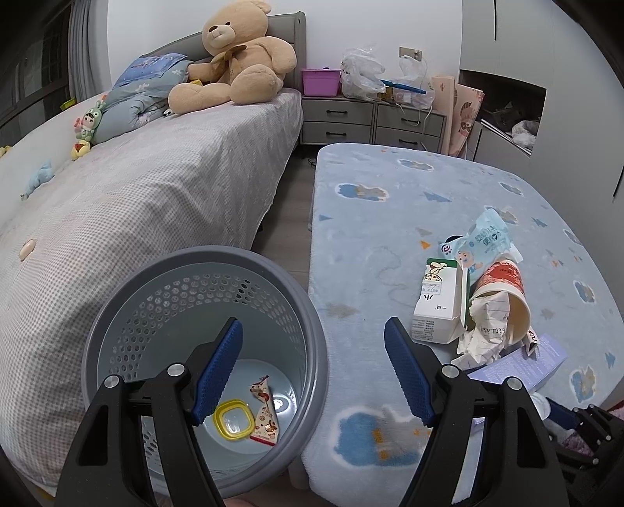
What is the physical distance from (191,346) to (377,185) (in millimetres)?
413

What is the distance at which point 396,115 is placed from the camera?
3.970 feet

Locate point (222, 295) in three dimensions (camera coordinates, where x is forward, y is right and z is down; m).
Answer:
(0.304, -0.121, 0.039)

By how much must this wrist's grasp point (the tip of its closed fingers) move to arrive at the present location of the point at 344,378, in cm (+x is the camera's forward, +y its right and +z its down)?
(5.0, 2.6, 5.7)

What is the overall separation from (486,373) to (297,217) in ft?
3.229

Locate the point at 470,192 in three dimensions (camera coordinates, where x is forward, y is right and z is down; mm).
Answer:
(407, 327, -153)

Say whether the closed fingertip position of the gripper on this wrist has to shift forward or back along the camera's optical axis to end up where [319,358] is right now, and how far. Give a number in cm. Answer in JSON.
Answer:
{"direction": "forward", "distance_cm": 4.5}

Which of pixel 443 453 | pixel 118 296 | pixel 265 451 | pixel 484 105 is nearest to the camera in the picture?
pixel 443 453

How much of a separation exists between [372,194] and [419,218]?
0.089m

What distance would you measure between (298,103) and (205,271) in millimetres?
1311

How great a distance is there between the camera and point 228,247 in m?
0.259

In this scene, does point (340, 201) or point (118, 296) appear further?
point (340, 201)

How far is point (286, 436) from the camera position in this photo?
133mm

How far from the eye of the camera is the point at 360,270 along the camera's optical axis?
10.34 inches

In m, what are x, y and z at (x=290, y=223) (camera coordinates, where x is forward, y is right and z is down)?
(1.020, -0.097, -0.185)

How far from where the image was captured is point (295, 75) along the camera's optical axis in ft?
3.788

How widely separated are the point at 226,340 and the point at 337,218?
0.861 feet

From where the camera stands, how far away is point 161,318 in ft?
0.910

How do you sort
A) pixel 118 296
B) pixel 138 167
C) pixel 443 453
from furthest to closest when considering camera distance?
pixel 138 167 → pixel 118 296 → pixel 443 453

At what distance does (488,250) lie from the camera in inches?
8.28

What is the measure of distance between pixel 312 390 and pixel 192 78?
1.745 m

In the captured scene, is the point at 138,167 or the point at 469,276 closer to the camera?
the point at 469,276

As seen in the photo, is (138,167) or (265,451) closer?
(265,451)

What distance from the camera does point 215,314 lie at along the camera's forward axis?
1.051 ft

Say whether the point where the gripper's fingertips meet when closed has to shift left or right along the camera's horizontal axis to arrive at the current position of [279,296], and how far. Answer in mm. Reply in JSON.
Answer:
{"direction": "left", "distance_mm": 34}

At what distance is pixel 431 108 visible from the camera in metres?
1.163

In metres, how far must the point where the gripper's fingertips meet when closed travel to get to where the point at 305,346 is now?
0.065
